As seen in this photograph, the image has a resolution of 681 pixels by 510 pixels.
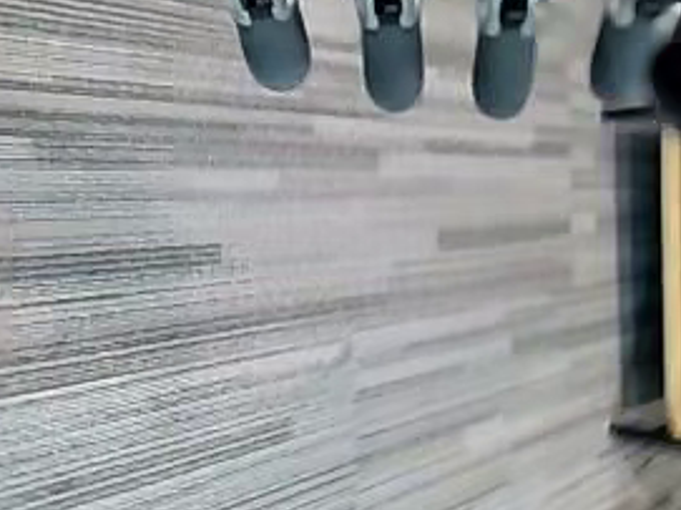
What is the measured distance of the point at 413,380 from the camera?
901 mm

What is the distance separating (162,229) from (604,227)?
2.210 feet

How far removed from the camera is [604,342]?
44.77 inches

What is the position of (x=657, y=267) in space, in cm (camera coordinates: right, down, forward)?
(52.1, 2.4, 122.5)

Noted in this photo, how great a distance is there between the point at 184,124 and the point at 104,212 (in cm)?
10.1

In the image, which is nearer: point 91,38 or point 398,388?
point 91,38

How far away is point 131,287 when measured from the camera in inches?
27.65

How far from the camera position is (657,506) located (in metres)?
1.266

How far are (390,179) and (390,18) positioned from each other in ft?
2.325

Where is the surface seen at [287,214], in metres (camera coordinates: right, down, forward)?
(-0.048, -0.039, 0.789)

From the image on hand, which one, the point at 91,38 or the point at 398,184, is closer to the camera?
the point at 91,38

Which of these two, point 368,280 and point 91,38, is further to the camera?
point 368,280

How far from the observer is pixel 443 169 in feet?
2.975

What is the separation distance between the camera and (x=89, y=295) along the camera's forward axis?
680 mm

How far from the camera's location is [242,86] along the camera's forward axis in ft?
2.444

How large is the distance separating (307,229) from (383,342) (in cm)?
15.8

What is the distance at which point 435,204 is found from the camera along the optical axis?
2.959 ft

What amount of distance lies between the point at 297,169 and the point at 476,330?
1.047 ft

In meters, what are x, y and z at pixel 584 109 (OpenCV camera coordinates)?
(0.346, -0.208, 1.067)

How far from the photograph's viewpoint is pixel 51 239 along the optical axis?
25.96 inches

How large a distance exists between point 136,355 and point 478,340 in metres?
0.417
